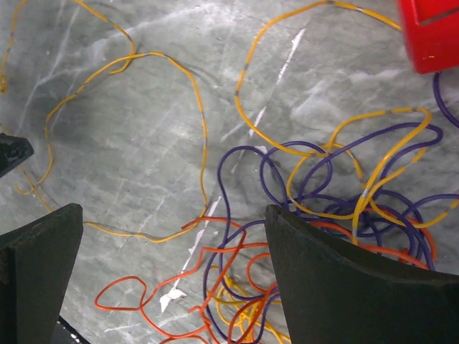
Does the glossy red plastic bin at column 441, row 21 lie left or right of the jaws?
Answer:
Right.
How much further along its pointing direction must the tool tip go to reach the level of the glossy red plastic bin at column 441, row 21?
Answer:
11 millimetres.
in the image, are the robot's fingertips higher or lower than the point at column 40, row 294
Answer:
Higher.
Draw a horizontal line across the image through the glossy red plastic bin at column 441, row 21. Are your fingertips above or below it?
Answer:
Below.
